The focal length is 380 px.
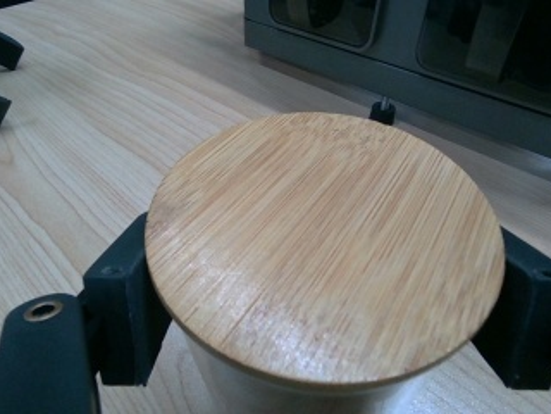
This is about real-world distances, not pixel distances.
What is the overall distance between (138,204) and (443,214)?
0.550ft

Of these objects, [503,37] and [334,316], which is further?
[503,37]

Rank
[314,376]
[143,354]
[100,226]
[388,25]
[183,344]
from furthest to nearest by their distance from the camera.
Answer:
[388,25], [100,226], [183,344], [143,354], [314,376]

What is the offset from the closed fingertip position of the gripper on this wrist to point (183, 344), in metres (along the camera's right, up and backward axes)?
(-0.044, -0.046, -0.030)

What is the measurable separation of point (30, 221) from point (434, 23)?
0.752ft

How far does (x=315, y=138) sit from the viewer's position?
0.08 meters

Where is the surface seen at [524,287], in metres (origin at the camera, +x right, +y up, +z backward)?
(0.043, -0.014, -0.065)

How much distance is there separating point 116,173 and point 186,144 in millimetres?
46

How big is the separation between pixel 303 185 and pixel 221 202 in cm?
1.5

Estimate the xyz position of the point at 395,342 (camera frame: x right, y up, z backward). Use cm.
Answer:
(1.6, -1.8, -4.8)

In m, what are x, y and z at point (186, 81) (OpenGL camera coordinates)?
(-0.069, 0.097, -0.291)

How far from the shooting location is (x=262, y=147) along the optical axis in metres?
0.07

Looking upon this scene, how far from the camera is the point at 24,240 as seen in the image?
0.18 m

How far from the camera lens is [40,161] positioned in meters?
0.23

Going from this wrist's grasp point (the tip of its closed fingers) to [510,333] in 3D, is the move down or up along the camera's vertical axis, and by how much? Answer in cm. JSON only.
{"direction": "down", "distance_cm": 1.7}

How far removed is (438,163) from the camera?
71 millimetres

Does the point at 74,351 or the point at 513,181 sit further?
the point at 513,181

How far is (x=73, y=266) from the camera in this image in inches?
6.67

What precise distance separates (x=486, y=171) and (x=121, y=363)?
0.696ft

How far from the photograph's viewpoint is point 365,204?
6.4 cm

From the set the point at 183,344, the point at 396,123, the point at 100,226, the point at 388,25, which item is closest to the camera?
the point at 183,344

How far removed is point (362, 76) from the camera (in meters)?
0.24

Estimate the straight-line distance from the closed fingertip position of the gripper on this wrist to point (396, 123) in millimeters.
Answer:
166

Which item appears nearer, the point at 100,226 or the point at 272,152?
the point at 272,152

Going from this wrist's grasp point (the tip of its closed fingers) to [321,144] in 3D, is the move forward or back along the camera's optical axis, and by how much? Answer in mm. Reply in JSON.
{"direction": "back", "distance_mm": 37}

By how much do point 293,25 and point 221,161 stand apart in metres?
0.21

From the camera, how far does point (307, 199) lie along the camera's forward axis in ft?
0.21
